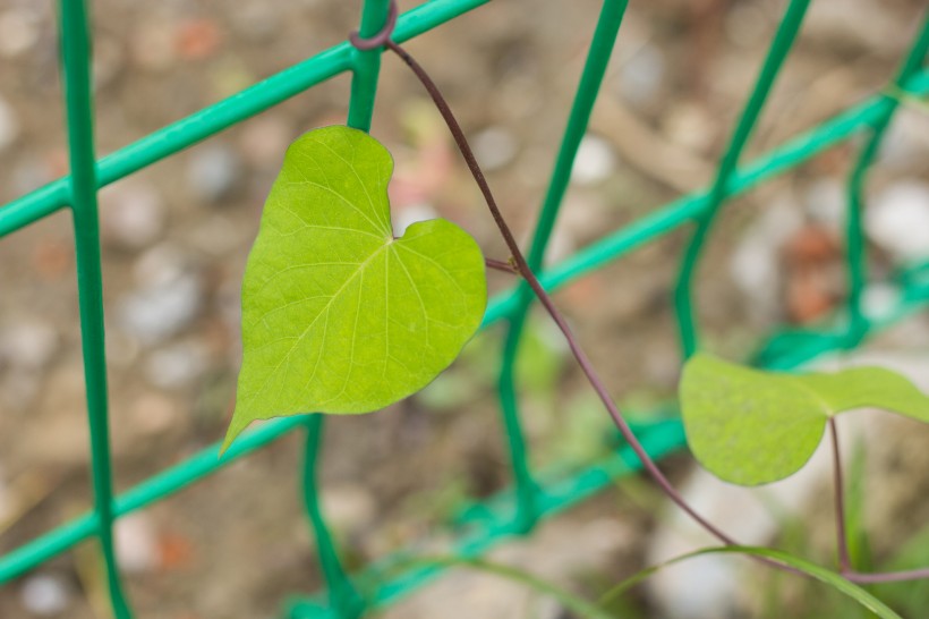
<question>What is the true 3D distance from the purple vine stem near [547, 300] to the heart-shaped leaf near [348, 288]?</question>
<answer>4.5 centimetres</answer>
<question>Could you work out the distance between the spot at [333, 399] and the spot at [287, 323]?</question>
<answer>1.7 centimetres</answer>
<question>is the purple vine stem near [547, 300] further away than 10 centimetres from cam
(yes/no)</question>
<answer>yes</answer>
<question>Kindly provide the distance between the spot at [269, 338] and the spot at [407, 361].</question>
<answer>2.6 centimetres</answer>
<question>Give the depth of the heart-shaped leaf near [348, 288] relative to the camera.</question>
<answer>30.1 centimetres</answer>
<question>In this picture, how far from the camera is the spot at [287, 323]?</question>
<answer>30.0 centimetres</answer>
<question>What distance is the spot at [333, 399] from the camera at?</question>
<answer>30.0 centimetres</answer>
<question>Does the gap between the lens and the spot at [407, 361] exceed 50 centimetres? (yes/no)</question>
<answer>no</answer>
